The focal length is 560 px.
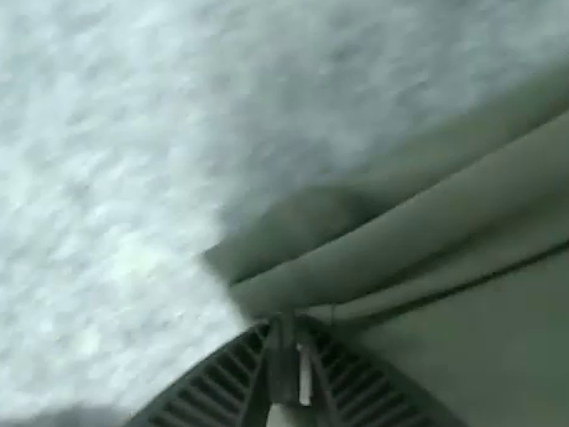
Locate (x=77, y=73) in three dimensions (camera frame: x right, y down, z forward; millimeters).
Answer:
(-46, -31, 130)

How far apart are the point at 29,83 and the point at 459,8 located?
9.7 cm

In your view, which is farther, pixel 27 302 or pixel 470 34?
pixel 27 302

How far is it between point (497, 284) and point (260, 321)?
0.06 meters

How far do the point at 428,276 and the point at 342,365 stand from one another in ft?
0.12

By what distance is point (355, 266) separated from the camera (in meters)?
0.13

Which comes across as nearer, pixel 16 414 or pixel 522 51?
pixel 522 51

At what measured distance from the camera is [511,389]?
137mm

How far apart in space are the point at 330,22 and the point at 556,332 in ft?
0.30

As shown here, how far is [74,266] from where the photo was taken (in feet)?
0.47

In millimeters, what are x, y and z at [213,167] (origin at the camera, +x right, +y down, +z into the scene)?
(-17, -11, 133)

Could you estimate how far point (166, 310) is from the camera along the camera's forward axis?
0.14 meters

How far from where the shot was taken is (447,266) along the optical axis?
132 millimetres

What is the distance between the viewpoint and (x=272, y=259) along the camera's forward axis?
0.13 metres

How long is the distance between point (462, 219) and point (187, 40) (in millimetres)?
74

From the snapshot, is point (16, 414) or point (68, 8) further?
point (16, 414)

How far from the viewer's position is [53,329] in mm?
147

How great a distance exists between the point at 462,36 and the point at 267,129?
0.05m

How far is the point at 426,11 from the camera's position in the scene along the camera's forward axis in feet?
0.40

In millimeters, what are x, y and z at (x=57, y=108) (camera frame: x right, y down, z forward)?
(-51, -24, 133)

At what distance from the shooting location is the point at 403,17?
0.12 meters
